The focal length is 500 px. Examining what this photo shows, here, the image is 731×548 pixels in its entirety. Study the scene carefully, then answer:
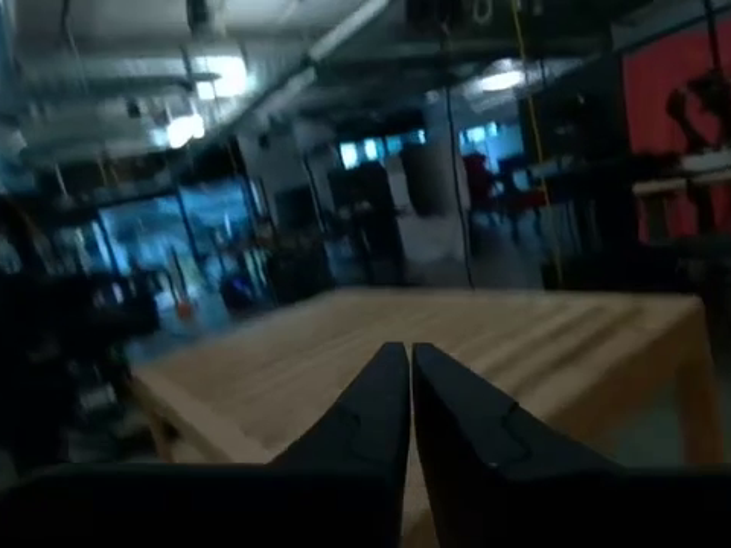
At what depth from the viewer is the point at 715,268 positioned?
255.7 cm

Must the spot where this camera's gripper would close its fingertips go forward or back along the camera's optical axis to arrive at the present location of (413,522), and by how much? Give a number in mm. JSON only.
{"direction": "forward", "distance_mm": 48}

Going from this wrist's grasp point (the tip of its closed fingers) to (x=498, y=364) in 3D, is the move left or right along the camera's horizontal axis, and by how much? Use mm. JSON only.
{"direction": "right", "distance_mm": 58}

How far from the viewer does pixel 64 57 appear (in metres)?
3.797

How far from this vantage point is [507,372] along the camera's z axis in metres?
0.244

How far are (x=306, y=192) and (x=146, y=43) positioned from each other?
1792mm

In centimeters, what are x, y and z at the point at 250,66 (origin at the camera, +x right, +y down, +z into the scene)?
(-105.3, -190.2, 454.1)

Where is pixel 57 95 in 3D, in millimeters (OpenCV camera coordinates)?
(-2460, -1426, 3932)

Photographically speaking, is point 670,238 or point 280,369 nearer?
point 280,369

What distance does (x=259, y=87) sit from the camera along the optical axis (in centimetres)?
455.8

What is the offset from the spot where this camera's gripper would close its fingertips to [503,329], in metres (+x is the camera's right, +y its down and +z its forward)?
(0.075, 0.015, 0.199)

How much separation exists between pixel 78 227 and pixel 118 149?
2.400 ft

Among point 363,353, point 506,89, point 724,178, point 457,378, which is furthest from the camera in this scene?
point 506,89

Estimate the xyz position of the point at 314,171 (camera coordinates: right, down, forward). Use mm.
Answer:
(-485, -975, 4730)

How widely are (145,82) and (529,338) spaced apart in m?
4.726

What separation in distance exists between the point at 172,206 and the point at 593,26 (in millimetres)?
3667

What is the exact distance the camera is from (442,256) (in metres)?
4.739

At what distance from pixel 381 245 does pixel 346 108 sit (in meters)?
1.345

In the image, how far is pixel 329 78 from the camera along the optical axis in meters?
4.718

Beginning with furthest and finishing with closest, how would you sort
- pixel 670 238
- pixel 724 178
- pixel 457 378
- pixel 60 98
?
pixel 60 98 → pixel 670 238 → pixel 724 178 → pixel 457 378

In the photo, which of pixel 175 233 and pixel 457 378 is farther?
pixel 175 233

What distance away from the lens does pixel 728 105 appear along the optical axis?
7.982 feet

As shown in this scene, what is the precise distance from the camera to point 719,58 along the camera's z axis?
2.629 m

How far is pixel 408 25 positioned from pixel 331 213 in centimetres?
181.6

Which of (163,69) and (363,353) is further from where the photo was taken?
(163,69)

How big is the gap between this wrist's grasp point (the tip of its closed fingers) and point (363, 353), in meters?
0.227

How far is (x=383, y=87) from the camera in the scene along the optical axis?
185.72 inches
